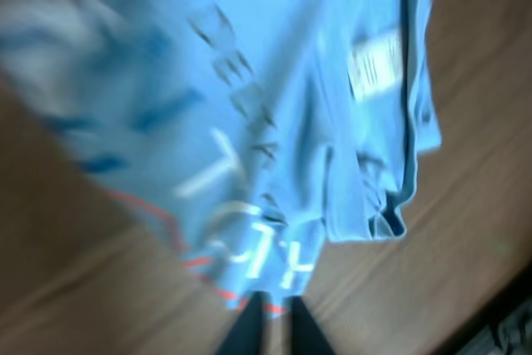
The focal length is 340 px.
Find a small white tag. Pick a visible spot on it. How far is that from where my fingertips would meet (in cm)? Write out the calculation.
Where the fingertips would meet: pixel (275, 307), depth: about 9.5 cm
Small white tag: pixel (375, 58), depth: about 22.9 cm
Forward = object depth - fingertip depth = 22.9 - 9.5 = 13.4 cm
Right of the fingertips: about 6.7 cm
Down from the fingertips: about -12.1 cm
Straight-line distance = sqrt(forward^2 + right^2 + down^2) = sqrt(13.4^2 + 6.7^2 + (-12.1)^2) = 19.3 cm
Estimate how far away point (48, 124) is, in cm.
17.2
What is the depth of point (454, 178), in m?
0.31
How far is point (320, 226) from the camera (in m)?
0.26
